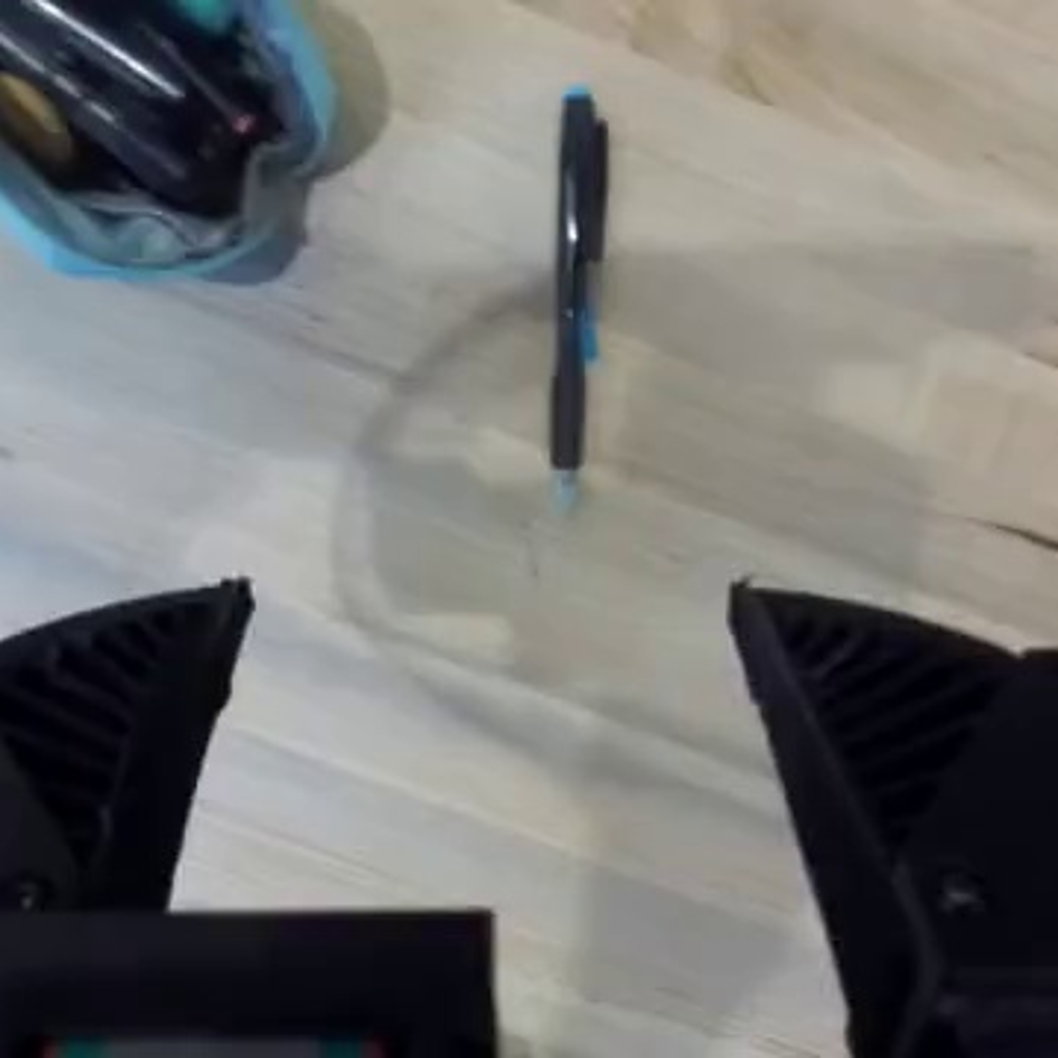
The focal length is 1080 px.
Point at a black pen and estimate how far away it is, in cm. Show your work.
Location: (574, 271)
Opposite edges: (572, 495), (585, 93)
Size in pixels = √((585 - 572)² + (495 - 93)²) = 402 px
Real size ≈ 13.9 cm
Distance = focal length × real size / size in pixels = 1080 × 13.9 / 402 = 37.3 cm
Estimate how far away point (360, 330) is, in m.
0.39
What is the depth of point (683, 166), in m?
0.37
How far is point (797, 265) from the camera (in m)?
0.38
